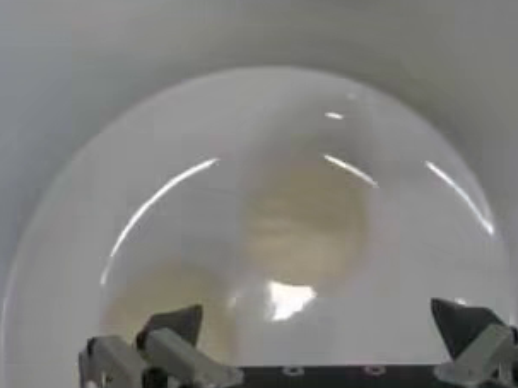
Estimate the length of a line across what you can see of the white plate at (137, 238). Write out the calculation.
Actual span ≈ 28.9 cm
Opposite edges: (4, 335), (463, 165)
Apparent span = √((463 - 4)² + (335 - 165)²) = 489 px
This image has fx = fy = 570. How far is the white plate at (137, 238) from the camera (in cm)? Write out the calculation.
Distance from the camera = focal length × actual span / apparent span = 570 × 28.9 / 489 = 33.7 cm
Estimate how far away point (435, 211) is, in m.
0.368
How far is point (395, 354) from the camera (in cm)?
37.5
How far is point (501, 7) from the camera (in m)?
0.390
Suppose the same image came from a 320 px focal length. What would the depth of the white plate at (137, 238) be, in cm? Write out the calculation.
Distance from the camera = focal length × actual span / apparent span = 320 × 28.9 / 489 = 18.9 cm
